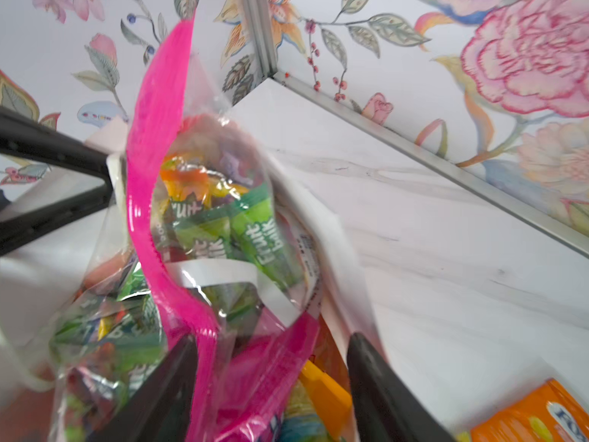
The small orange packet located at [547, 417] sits 31 cm from the gripper's fingertips.
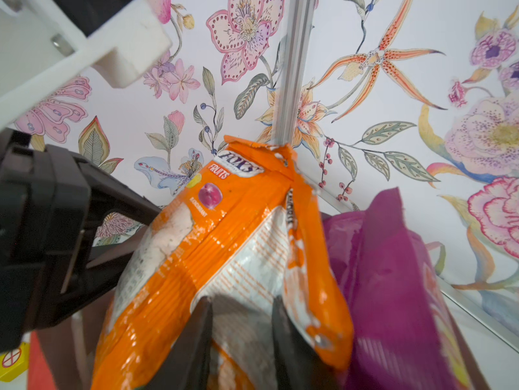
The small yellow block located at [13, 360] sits 40 cm from the gripper's fingertips.
